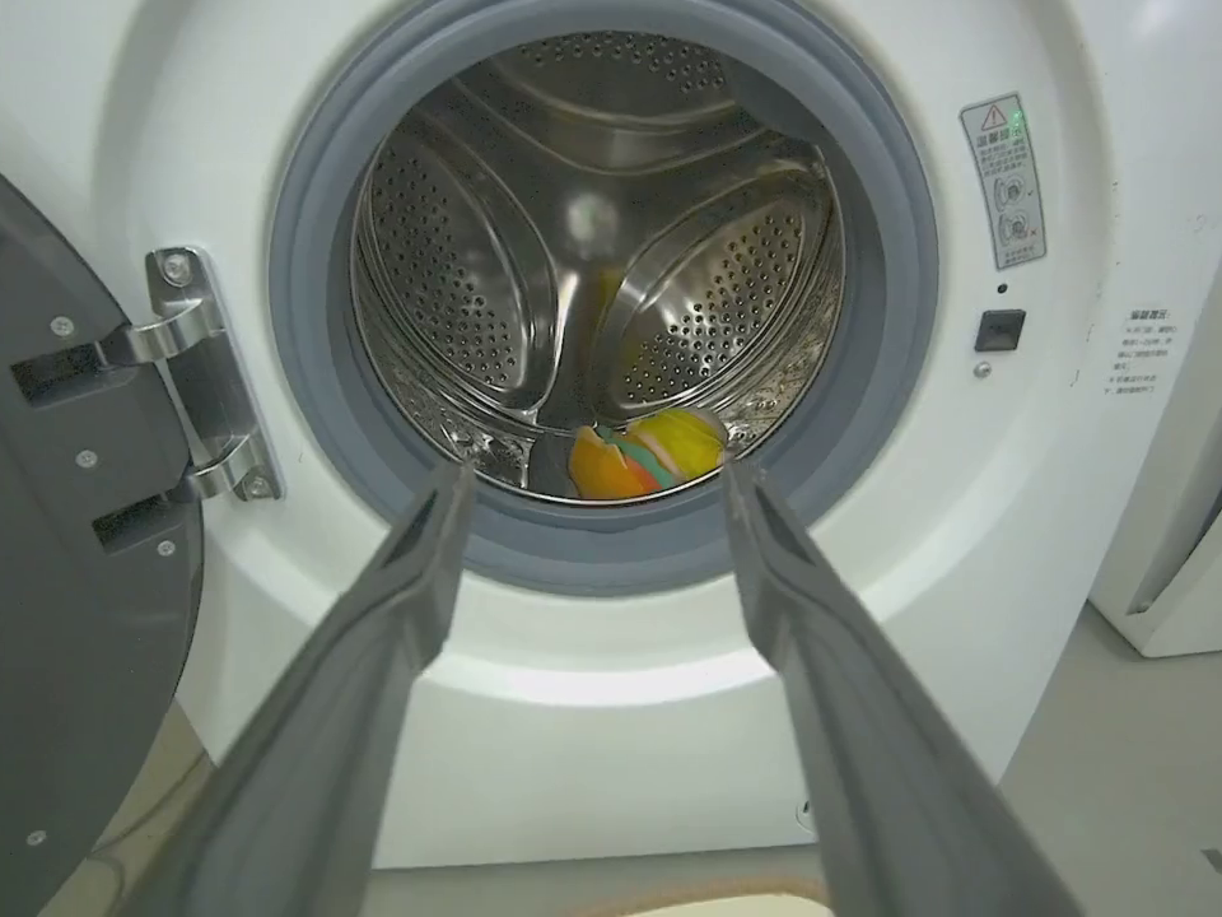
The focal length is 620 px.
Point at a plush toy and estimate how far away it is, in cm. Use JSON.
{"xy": [635, 462], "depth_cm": 59.5}
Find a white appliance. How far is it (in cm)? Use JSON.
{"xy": [1043, 129], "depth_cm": 27.6}
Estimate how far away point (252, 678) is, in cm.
40.5
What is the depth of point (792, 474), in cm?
38.3
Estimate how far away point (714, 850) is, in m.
0.53
